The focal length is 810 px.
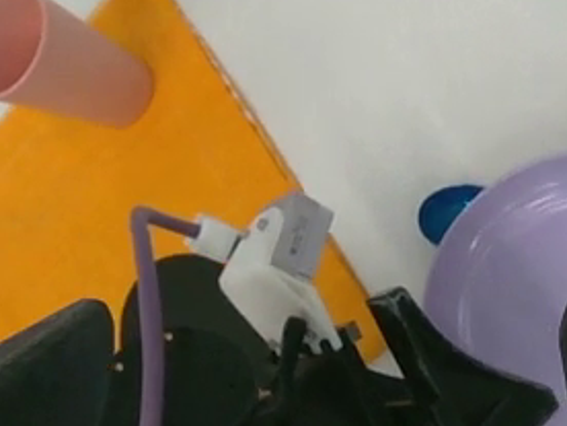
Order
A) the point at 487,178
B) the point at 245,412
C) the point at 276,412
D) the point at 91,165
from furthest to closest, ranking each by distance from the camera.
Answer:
the point at 91,165, the point at 487,178, the point at 276,412, the point at 245,412

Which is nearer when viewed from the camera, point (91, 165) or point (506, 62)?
point (506, 62)

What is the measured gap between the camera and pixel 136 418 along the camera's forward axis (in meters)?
0.275

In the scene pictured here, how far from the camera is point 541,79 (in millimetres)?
501

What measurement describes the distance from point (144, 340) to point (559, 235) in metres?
0.286

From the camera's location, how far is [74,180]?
711mm

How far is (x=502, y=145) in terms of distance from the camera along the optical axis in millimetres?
508

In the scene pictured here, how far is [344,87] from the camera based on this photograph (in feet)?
1.907

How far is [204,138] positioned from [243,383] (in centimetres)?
37.3

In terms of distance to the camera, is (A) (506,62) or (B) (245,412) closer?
(B) (245,412)

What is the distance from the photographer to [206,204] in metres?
0.627

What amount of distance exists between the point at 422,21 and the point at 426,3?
1.4 centimetres

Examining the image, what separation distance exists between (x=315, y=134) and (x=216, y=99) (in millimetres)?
98

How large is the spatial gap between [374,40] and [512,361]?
246 millimetres

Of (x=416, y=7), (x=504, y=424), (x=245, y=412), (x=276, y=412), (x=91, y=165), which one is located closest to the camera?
(x=245, y=412)

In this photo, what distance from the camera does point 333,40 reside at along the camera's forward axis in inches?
23.42

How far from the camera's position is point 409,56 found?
0.557 meters

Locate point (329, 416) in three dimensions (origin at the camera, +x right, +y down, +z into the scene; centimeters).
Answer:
(2.1, 8.9, 35.4)

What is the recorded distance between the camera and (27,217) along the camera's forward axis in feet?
2.409

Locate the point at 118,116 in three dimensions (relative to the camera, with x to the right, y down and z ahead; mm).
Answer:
(-134, -79, 672)

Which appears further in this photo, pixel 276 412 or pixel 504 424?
pixel 504 424

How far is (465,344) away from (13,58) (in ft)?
1.337

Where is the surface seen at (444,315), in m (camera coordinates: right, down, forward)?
(0.102, 0.064, 0.499)
